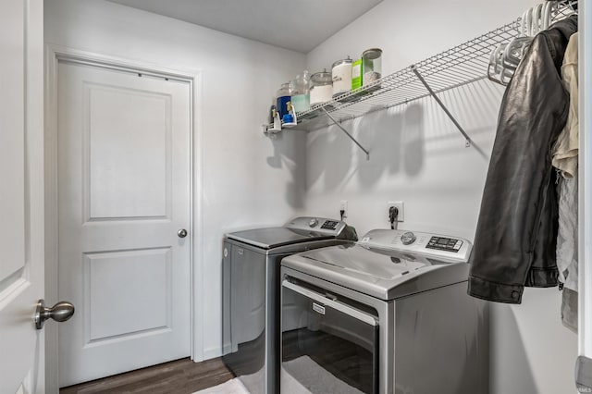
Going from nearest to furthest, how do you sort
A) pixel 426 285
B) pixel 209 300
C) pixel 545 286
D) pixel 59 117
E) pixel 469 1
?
pixel 545 286 < pixel 426 285 < pixel 469 1 < pixel 59 117 < pixel 209 300

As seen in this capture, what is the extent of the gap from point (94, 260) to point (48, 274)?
241 millimetres

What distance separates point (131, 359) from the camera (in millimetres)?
2086

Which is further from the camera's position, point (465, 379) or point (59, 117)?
point (59, 117)

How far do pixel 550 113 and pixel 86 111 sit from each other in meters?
2.34

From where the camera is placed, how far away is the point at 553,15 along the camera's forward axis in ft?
2.90

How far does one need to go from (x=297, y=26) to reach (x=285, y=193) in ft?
4.22

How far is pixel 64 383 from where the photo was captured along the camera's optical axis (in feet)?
6.24

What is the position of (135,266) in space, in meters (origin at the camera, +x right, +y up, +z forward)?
(-1.11, -0.48, 2.10)

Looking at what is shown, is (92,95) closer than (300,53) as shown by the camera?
Yes

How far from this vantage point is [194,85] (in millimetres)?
2248

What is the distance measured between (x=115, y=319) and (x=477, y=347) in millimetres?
2123

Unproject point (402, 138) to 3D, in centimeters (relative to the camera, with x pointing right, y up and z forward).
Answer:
(63, 35, 180)

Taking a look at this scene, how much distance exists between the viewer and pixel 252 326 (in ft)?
6.00

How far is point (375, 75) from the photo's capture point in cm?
161

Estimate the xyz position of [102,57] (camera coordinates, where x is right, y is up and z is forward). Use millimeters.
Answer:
(-1242, 892, 1957)

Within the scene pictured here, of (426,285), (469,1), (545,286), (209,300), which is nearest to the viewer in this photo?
(545,286)

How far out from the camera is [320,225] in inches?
88.6

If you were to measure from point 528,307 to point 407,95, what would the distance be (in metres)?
1.16

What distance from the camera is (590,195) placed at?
1.45 ft

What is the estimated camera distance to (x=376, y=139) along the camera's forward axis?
1.98 m

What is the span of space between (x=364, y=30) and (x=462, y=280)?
168 cm

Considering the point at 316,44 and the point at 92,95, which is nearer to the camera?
the point at 92,95
